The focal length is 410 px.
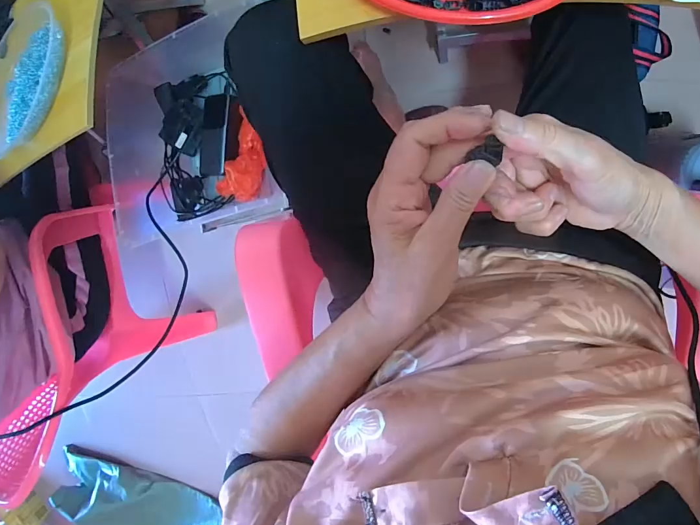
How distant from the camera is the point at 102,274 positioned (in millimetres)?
616

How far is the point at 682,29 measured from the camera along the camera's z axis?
1.969 ft

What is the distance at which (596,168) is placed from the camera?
0.180 metres

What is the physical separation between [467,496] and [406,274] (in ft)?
0.404

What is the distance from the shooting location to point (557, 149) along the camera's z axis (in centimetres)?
17.7

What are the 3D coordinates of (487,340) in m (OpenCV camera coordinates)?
(0.089, 0.052, 0.252)

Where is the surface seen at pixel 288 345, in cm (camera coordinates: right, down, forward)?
(-6.0, 7.7, 37.5)

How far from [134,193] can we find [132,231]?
2.52 inches

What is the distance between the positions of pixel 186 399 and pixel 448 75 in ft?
3.227

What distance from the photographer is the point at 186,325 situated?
91.3 cm

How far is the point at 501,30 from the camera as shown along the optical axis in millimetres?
664

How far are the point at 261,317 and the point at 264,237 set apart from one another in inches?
2.91

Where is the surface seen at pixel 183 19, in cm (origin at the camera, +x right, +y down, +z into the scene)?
(-45.5, -58.1, 81.3)

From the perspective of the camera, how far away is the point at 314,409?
289mm

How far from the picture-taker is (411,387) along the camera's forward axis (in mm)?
255

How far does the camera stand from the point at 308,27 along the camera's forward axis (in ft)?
1.047
